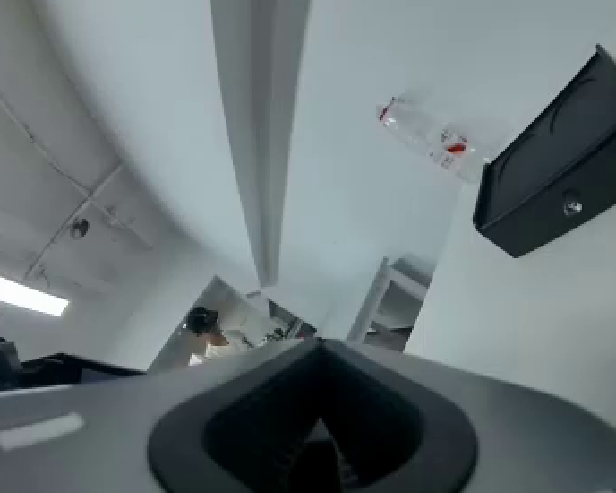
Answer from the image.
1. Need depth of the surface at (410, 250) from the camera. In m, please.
Roughly 1.081 metres.
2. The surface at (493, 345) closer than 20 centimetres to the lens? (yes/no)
No.
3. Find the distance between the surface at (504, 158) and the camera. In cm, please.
The surface at (504, 158) sits about 33.3 centimetres away.
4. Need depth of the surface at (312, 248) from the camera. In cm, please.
That's 160.0 centimetres.
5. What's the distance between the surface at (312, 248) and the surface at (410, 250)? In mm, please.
They're about 656 millimetres apart.
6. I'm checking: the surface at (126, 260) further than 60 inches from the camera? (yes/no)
Yes.
